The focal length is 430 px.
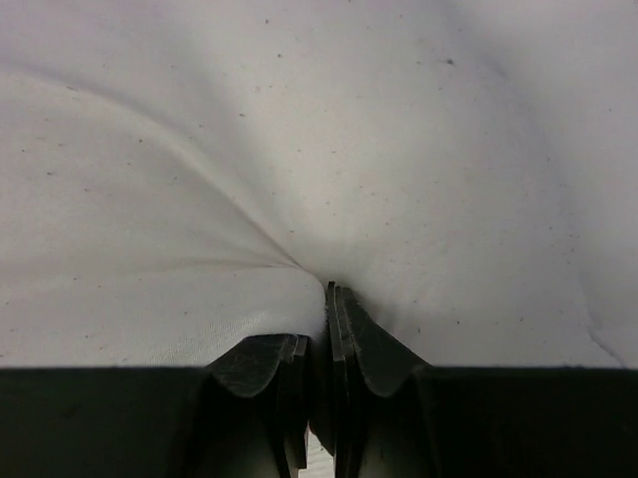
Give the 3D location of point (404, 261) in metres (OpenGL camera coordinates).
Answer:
(0.031, -0.008, -0.157)

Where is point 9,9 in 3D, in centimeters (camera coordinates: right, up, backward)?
(-11.8, 8.8, -16.2)

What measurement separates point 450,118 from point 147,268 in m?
0.128

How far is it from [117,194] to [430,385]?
0.511 ft

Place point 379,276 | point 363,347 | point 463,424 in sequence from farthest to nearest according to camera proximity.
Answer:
point 379,276, point 363,347, point 463,424

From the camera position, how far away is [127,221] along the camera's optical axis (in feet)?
0.523

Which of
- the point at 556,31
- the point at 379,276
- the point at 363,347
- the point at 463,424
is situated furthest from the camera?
the point at 556,31

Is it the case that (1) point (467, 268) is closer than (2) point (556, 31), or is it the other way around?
(1) point (467, 268)

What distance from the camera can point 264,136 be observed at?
0.527 ft

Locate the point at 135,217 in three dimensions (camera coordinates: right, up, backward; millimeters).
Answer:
(-68, 8, -160)

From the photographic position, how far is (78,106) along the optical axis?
163mm

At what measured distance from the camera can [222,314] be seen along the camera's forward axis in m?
0.146

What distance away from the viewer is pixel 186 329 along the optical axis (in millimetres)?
148

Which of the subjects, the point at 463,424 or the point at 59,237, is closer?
the point at 463,424

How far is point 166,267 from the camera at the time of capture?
157mm

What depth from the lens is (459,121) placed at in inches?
6.55

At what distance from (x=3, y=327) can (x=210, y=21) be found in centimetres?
13.7

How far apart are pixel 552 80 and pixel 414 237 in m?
0.168

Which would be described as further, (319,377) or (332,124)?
(332,124)

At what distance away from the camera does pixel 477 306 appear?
0.164m

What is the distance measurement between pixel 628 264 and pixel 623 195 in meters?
0.038

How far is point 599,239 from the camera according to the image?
0.233m

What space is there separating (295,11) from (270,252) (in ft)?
0.310
